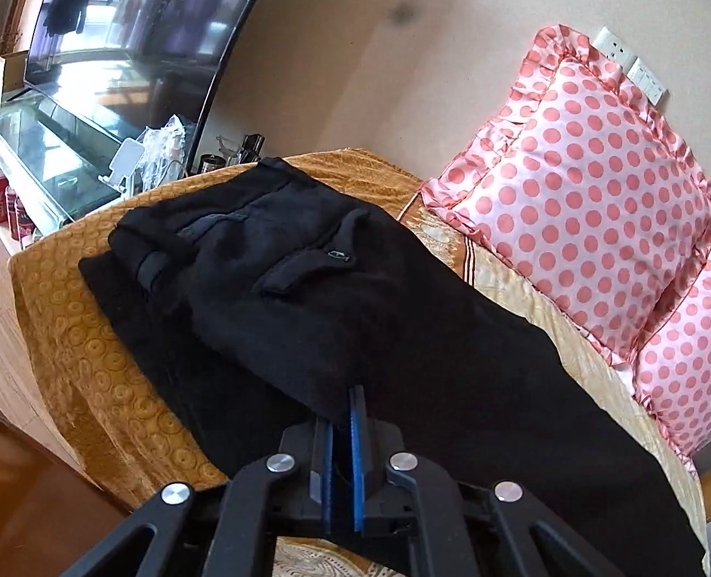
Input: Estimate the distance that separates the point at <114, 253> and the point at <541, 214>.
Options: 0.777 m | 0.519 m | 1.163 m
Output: 0.519 m
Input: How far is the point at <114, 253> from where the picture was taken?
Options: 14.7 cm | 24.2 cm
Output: 14.7 cm
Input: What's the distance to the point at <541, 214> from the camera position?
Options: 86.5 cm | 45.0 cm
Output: 45.0 cm
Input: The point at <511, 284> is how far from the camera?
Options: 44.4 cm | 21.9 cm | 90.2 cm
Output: 44.4 cm
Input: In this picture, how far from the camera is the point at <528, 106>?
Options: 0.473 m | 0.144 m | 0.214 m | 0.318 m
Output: 0.473 m
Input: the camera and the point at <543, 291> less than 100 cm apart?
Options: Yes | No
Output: Yes
